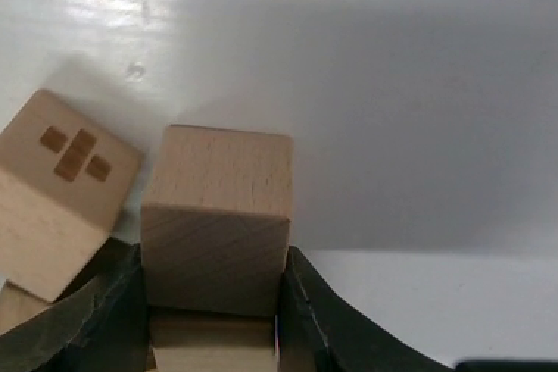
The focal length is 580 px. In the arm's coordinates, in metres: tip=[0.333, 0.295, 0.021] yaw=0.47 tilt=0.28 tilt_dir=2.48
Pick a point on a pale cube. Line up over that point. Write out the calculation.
Pale cube: at (215, 206)
Spot straight below the gripper: (214, 259)
Offset right in the image ≈ 0.004 m
Offset up in the image ≈ 0.033 m
Image right, in the arm's axes = (cos(yaw), sin(yaw)) = (cos(0.47), sin(0.47)) = (0.892, 0.453)
Image up, in the arm's axes = (-sin(yaw), cos(yaw)) = (-0.453, 0.892)
Move = offset right × image right + offset up × image up = 0.004 × (0.892, 0.453) + 0.033 × (-0.453, 0.892) = (-0.011, 0.031) m
Goal = tip + move = (0.333, 0.295) + (-0.011, 0.031) = (0.322, 0.326) m
Length of the move = √((-0.011)² + 0.031²) = 0.033 m
Lined up before the move (within 0.02 m)? 0.033 ≥ 0.02, so no
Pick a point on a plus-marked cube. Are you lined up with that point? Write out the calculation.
Plus-marked cube: at (43, 191)
Spot straight below the gripper: (214, 259)
Offset right in the image ≈ -0.029 m
Offset up in the image ≈ 0.035 m
Image right, in the arm's axes = (cos(yaw), sin(yaw)) = (cos(0.47), sin(0.47)) = (0.892, 0.453)
Image up, in the arm's axes = (-sin(yaw), cos(yaw)) = (-0.453, 0.892)
Move = offset right × image right + offset up × image up = -0.029 × (0.892, 0.453) + 0.035 × (-0.453, 0.892) = (-0.042, 0.018) m
Goal = tip + move = (0.333, 0.295) + (-0.042, 0.018) = (0.291, 0.313) m
Length of the move = √((-0.042)² + 0.018²) = 0.046 m
Lined up (within 0.02 m)? 0.046 ≥ 0.02, so no
